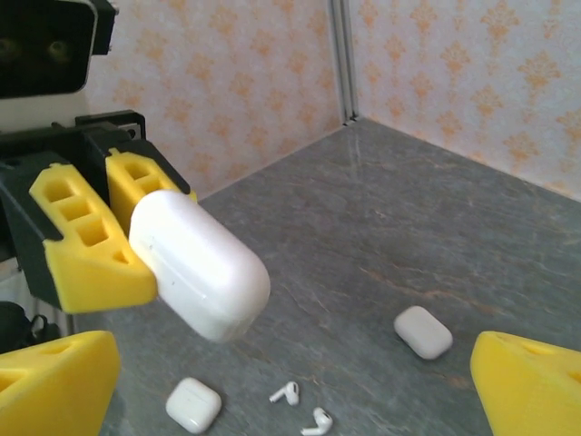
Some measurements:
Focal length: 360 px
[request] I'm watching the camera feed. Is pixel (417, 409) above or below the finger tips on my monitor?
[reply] below
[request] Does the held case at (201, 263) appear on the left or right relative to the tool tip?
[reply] left
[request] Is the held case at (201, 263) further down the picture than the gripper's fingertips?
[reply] no
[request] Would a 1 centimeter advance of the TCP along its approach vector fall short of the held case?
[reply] yes
